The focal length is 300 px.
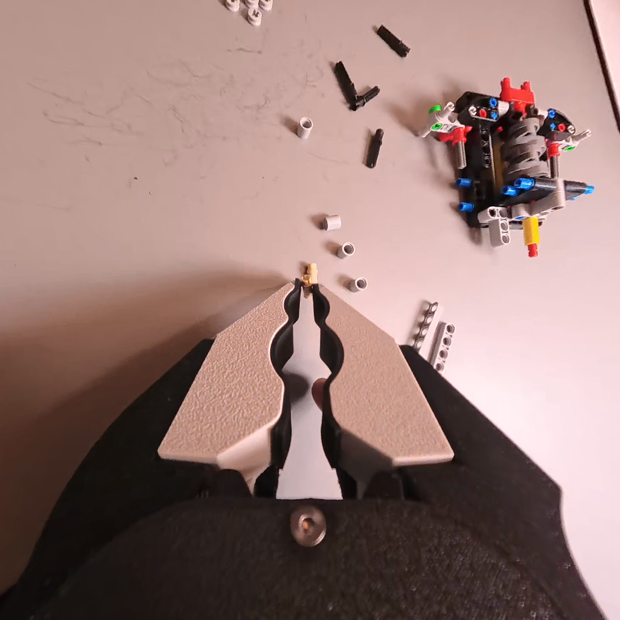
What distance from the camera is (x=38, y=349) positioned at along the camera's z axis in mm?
126

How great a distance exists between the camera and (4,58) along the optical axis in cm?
13.6

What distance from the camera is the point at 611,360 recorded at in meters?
0.221

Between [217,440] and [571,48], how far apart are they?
15.24 inches

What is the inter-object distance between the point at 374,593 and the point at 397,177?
19.5 cm

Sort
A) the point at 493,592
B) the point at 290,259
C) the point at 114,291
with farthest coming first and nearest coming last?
the point at 290,259 → the point at 114,291 → the point at 493,592

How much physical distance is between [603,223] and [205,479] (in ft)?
1.051

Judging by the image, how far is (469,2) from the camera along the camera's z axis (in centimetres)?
22.5

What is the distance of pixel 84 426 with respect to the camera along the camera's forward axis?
12.7 centimetres

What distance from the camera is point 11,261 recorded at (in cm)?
12.7

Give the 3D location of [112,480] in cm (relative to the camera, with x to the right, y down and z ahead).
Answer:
(-3.9, 3.3, 5.9)

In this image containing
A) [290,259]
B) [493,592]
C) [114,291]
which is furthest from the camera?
[290,259]

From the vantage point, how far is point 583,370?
212 mm

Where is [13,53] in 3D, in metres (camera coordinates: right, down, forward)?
(-0.134, -0.116, 0.137)

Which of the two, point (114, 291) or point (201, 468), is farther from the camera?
point (114, 291)

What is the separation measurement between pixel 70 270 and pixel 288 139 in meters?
0.127

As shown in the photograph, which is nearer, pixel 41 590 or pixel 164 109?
pixel 41 590

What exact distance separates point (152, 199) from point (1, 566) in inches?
6.26

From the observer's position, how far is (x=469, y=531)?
1.92 inches

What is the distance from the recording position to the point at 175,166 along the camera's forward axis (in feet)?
0.497

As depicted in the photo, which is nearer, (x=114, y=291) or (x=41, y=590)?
(x=41, y=590)

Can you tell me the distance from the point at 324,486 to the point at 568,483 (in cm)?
16.7

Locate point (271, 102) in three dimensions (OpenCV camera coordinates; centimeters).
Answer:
(-2.2, -11.6, 17.0)
